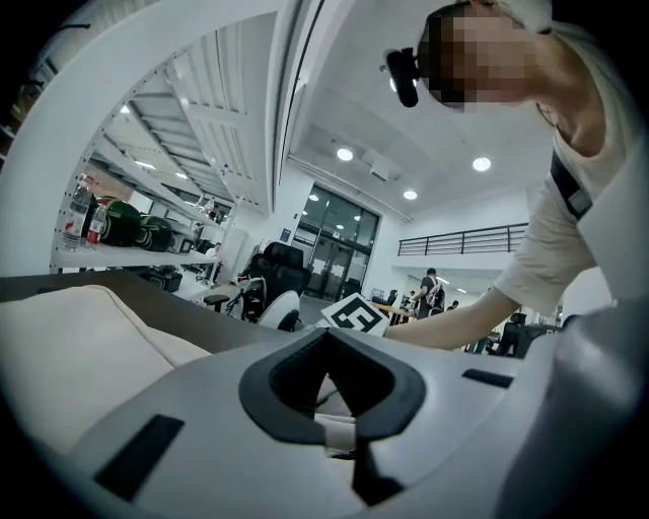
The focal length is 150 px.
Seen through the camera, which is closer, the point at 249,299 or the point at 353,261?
the point at 249,299

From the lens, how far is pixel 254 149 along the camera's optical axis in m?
1.863

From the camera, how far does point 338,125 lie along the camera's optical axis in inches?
166.64

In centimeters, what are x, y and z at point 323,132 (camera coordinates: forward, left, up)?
(463.9, 1.9, 441.5)

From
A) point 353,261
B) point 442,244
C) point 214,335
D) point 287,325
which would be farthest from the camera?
point 353,261

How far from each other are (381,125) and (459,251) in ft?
15.677

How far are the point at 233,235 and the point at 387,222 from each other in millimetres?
6284

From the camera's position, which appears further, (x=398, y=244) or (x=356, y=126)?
(x=398, y=244)

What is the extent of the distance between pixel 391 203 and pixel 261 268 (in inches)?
286.47

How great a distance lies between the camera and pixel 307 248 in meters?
5.878

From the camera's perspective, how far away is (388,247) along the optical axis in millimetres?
6517

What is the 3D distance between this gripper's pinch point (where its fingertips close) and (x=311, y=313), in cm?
392.4

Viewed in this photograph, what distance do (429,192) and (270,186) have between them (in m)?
6.031

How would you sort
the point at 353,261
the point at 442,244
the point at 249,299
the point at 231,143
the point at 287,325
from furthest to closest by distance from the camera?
the point at 353,261, the point at 442,244, the point at 231,143, the point at 249,299, the point at 287,325

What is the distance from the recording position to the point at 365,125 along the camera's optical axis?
12.930 feet

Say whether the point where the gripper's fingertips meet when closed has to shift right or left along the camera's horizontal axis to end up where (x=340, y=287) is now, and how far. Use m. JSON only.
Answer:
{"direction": "right", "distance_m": 0.637}

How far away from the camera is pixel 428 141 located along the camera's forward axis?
354.8 centimetres

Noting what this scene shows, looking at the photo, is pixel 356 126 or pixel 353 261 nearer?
pixel 356 126

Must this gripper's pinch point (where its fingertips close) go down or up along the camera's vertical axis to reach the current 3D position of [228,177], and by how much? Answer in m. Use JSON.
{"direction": "up", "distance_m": 2.072}

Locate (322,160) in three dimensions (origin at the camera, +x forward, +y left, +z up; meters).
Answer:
(5.613, 0.062, 3.811)

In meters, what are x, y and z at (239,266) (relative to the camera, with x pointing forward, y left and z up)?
(4.778, 2.859, -0.382)

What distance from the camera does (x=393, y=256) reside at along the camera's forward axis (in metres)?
6.547

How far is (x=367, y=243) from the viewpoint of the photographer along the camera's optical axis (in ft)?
21.923

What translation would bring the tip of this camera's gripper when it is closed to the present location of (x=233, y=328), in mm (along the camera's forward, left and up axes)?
(275, 274, -165)

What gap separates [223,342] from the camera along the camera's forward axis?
1.006ft

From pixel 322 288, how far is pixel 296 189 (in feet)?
13.172

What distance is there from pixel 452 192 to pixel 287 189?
21.291 feet
